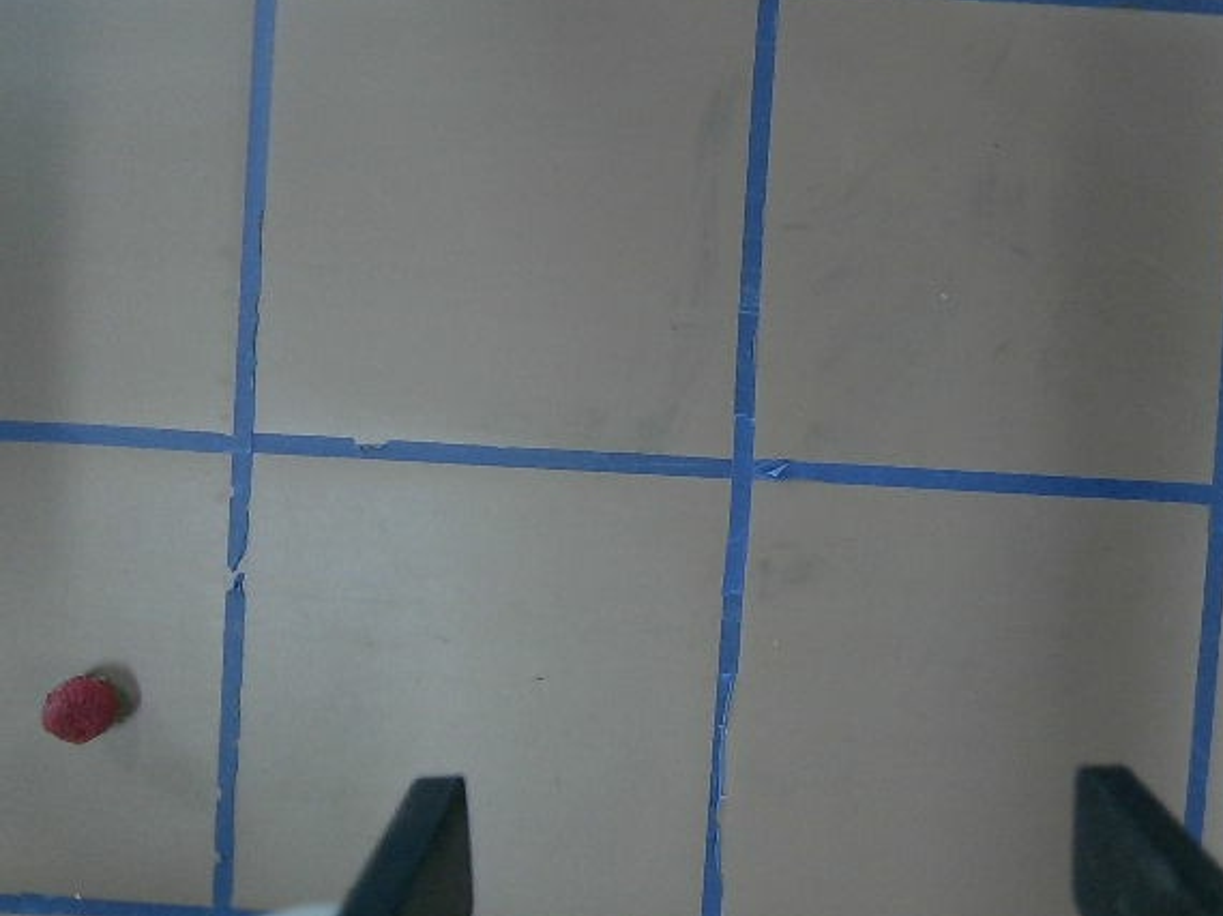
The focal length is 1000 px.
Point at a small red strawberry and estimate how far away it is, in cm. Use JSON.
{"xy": [82, 706], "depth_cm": 47.0}
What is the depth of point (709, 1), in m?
0.483
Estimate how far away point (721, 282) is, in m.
0.488
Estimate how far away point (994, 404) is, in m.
0.491
